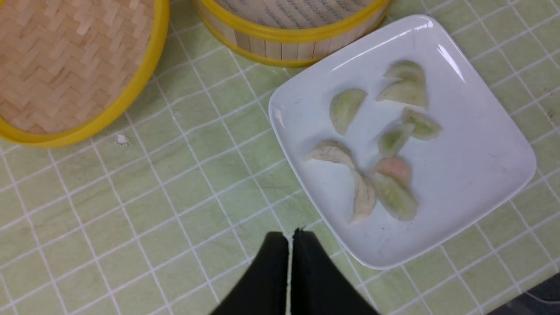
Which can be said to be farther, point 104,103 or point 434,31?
point 434,31

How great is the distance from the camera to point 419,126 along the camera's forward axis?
1.455 feet

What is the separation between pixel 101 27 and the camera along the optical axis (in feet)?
1.488

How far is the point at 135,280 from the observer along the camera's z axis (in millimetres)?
425

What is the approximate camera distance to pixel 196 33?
1.596ft

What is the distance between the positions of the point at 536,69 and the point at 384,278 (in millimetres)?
310

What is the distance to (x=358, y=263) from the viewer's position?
427mm

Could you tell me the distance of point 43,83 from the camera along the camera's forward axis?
0.458 meters

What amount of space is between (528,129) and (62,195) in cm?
53.7

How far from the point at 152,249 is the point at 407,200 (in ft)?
0.913

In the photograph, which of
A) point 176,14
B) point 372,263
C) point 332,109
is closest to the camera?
point 372,263

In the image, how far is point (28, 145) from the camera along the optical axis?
41.2 centimetres

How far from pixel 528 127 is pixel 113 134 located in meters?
0.480

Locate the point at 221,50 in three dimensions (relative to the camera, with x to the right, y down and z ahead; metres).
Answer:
(-0.074, -0.137, 0.482)

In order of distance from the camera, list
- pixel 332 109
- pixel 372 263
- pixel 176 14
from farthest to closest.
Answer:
pixel 176 14 → pixel 332 109 → pixel 372 263

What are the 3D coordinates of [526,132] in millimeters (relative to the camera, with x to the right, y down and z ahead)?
(283, -35, 459)

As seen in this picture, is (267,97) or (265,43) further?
(267,97)

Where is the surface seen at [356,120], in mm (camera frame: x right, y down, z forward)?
(87, -49, 456)

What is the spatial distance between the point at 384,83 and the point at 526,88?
0.556ft

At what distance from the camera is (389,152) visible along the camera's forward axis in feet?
1.419

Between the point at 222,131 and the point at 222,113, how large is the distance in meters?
0.023

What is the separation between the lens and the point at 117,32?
17.35 inches

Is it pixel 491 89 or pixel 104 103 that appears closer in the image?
pixel 104 103
